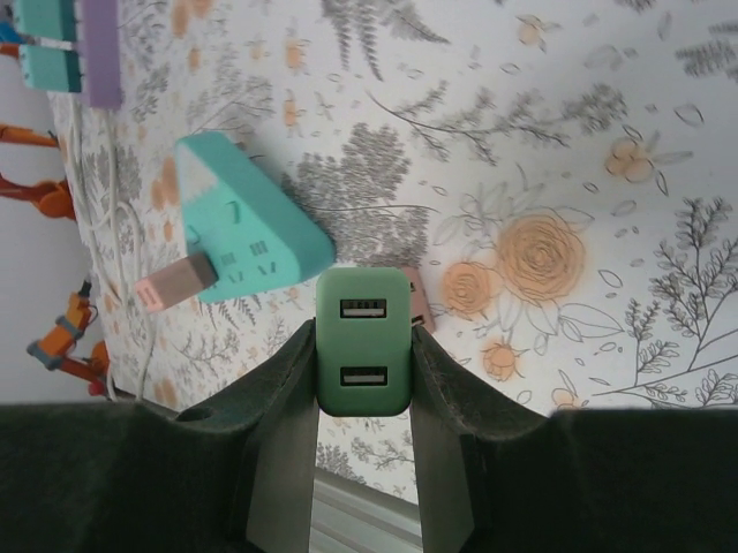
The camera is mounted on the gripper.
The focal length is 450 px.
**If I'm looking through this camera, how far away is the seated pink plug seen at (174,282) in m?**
It's 0.314 m away.

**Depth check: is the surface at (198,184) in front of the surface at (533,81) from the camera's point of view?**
no

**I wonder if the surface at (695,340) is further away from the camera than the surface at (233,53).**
no

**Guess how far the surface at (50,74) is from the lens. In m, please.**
About 0.454 m.

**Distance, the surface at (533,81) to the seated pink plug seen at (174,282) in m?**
Approximately 0.255 m.

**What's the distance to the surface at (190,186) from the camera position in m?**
Approximately 0.316 m.

